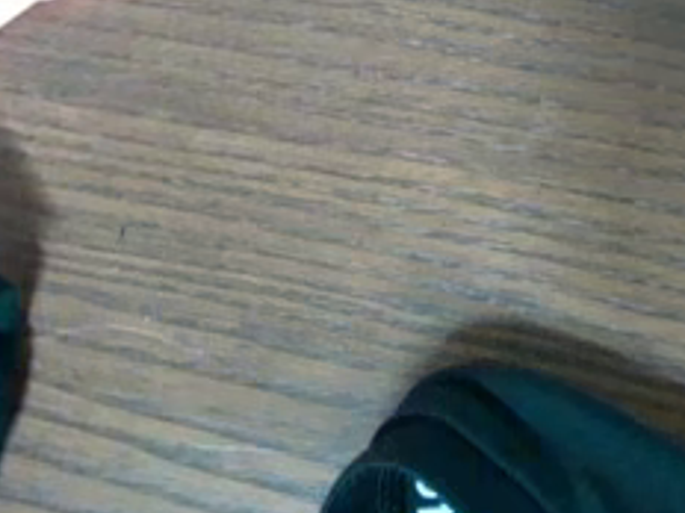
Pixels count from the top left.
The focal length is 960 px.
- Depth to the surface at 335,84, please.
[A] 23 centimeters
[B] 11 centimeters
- [A]
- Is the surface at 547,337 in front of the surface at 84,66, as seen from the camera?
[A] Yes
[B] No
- [A]
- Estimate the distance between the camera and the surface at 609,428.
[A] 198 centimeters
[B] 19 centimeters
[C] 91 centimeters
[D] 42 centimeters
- [B]
